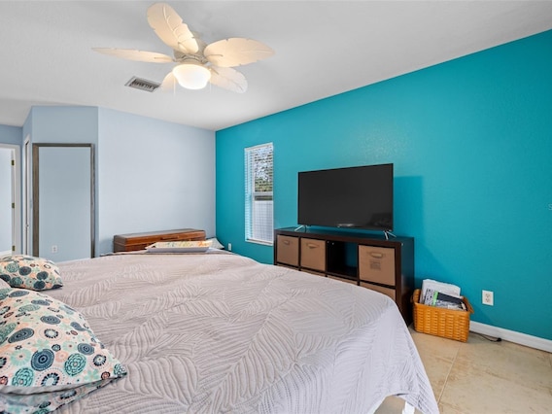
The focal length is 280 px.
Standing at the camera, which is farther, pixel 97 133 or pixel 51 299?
pixel 97 133

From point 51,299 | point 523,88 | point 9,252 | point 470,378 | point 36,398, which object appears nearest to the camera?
point 36,398

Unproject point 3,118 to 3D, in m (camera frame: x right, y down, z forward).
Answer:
(-4.29, -1.40, 4.27)

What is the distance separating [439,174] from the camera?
2726 mm

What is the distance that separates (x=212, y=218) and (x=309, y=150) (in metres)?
2.44

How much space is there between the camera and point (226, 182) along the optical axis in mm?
5018

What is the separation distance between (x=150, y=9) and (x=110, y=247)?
342cm

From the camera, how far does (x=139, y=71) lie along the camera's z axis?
9.12 ft

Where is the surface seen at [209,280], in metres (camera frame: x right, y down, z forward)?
(-0.40, 0.44, 1.65)

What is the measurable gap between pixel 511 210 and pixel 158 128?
4606mm

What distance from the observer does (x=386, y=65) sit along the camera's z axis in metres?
2.69

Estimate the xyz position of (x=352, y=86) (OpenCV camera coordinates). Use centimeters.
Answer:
(87, -139, 318)

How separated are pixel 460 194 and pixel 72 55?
3.76m

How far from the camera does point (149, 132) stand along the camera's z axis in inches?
170

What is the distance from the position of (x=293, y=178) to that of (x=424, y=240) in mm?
1864

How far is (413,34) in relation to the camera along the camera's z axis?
219 centimetres

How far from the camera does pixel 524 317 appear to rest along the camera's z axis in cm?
231

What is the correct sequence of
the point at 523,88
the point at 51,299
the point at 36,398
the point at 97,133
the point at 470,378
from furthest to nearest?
the point at 97,133 > the point at 523,88 > the point at 470,378 > the point at 51,299 > the point at 36,398

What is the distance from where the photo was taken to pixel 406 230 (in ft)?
9.64

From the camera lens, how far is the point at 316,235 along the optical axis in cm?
314

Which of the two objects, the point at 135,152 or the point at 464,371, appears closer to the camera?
the point at 464,371

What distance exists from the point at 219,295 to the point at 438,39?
102 inches

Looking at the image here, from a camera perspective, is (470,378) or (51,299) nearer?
(51,299)
